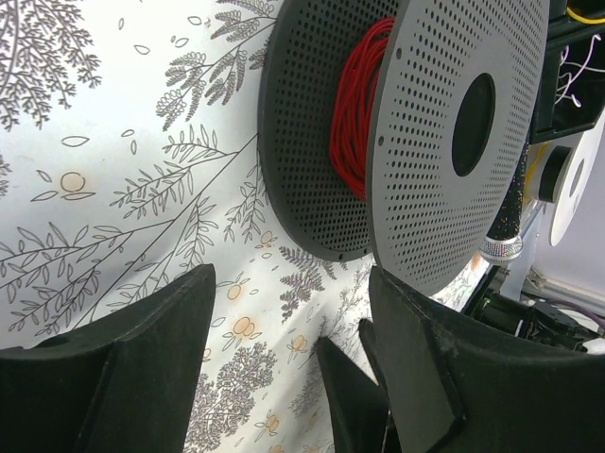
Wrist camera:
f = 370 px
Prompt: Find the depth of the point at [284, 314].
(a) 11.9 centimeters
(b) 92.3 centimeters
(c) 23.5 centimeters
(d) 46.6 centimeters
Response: (c)

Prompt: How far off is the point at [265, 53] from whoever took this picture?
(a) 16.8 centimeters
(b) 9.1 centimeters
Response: (a)

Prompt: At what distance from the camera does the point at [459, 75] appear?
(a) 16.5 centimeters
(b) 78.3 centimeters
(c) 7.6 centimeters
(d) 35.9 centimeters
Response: (a)

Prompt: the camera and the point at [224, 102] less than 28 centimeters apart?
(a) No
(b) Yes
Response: (b)

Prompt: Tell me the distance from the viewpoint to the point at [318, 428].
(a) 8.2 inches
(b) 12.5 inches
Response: (b)

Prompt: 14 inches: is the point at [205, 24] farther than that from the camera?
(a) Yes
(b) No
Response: (b)

